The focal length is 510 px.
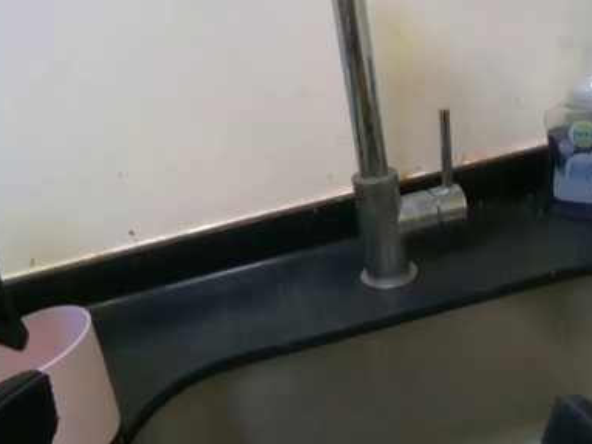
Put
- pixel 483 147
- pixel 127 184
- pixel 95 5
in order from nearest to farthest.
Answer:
1. pixel 95 5
2. pixel 127 184
3. pixel 483 147

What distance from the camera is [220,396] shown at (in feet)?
1.261

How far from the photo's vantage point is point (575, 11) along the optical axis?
490mm

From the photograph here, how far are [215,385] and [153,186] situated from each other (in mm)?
204

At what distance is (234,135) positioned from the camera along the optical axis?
48.1 cm

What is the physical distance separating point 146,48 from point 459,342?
365 millimetres

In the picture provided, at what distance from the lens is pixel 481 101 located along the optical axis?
1.659 ft

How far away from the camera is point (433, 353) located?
0.407 meters

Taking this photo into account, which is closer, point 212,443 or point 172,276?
point 212,443

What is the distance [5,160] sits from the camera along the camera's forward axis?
460mm

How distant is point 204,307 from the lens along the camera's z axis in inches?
18.48

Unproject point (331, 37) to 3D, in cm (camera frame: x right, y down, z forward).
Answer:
(3.2, -16.7, 46.4)

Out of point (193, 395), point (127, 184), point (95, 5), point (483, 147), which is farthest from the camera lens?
point (483, 147)

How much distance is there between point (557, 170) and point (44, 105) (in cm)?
47.4

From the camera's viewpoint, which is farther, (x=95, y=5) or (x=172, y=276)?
(x=172, y=276)

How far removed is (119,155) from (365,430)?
32.9 cm

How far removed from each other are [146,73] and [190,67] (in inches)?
1.57

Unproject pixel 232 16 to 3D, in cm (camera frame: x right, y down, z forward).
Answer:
(-5.5, -18.0, 44.6)

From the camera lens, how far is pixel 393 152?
51.0 centimetres

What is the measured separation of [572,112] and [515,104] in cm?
6.8

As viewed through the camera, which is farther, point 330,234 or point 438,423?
point 330,234

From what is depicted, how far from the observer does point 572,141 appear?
454 millimetres

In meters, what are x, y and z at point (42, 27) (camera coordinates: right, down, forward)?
(-0.213, -0.164, 0.428)
